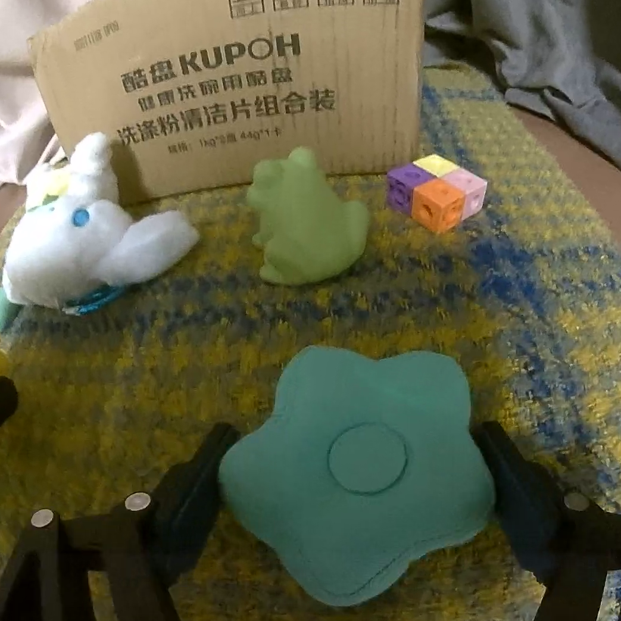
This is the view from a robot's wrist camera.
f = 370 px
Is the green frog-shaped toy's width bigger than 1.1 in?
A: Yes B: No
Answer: A
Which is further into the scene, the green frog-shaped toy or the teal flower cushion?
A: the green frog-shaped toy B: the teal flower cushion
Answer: A
